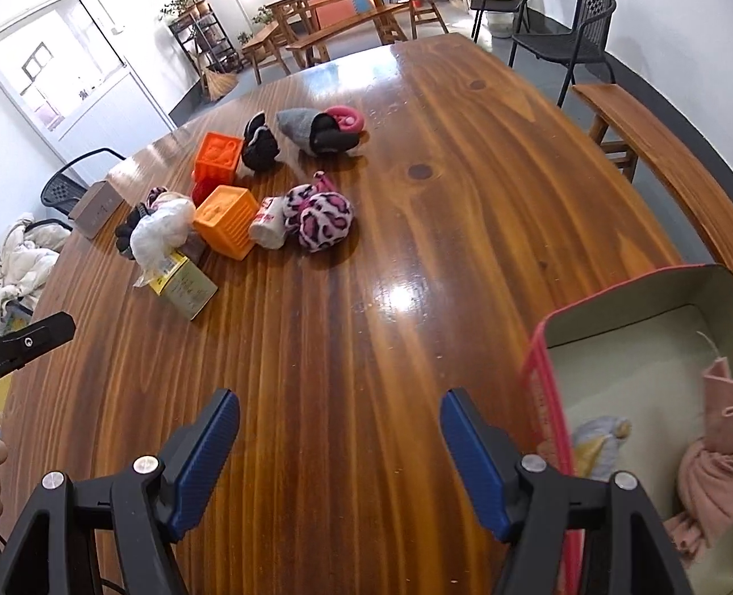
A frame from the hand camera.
Please tell me the depth of the table located at x=403, y=234 as seen from the camera. Measure in cm. Just the number.
Answer:
30.4
Taking 18 cm as the threshold, is the surface at x=509, y=327 beyond it from the camera? (yes/no)
Answer:
yes
Tell me how far into the scene the surface at x=294, y=323 sits, measured from the camera. Measure in cm. Just the number.
Answer:
28.3
What's the as-the-crow-flies distance from the table located at x=403, y=234 to the surface at x=162, y=89? Measure in cm. Just the number.
Answer:
355.5
In terms of distance from the camera, does the surface at x=105, y=294 exceed the surface at x=187, y=98? (yes/no)
Answer:
no
